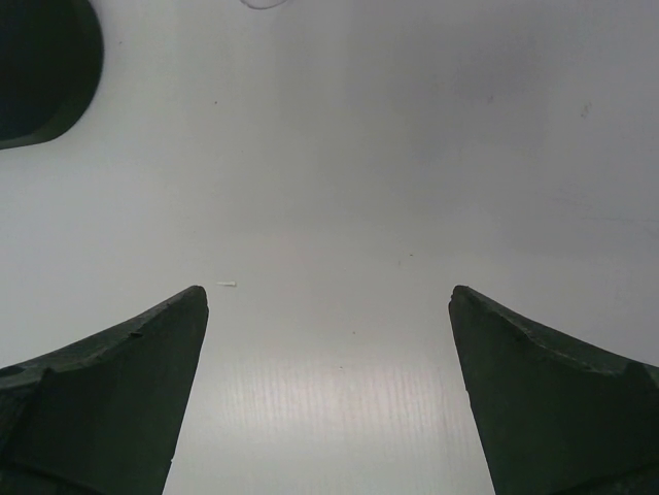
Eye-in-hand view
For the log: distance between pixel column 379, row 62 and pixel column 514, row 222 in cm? 11.5 cm
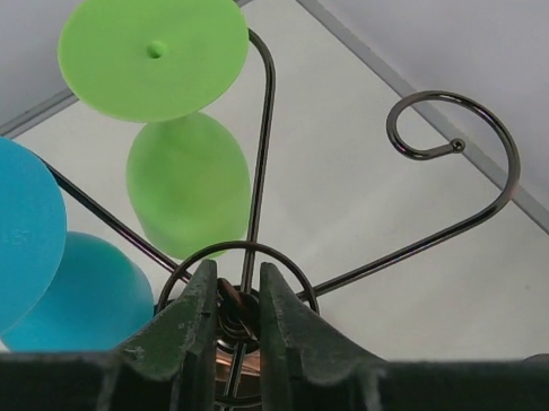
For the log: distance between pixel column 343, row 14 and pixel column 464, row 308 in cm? 42.5 cm
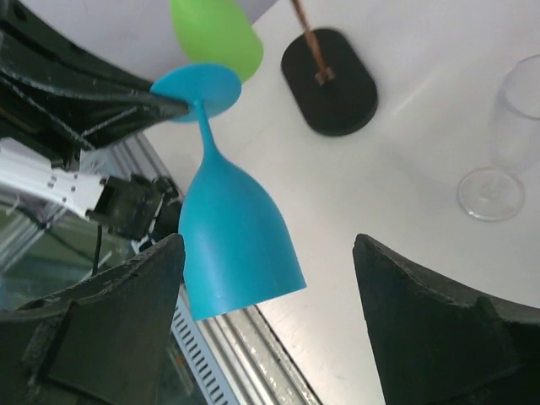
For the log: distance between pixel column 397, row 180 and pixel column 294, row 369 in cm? 28.3 cm
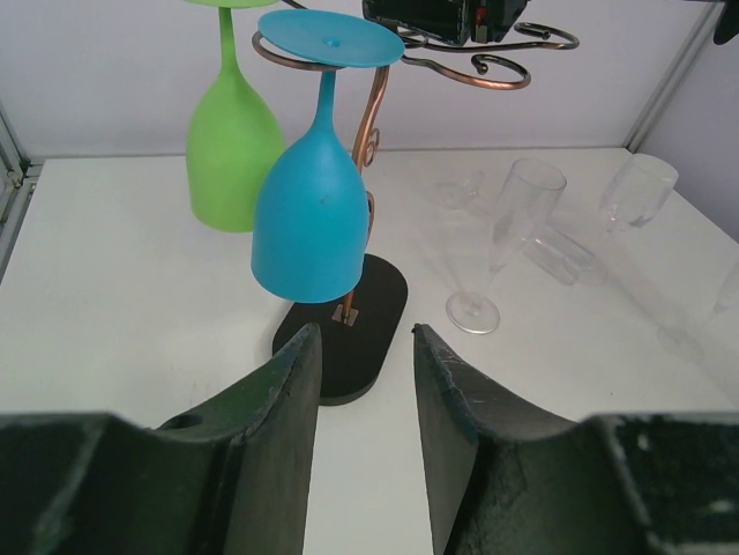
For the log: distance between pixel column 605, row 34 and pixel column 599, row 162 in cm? 24.1 cm
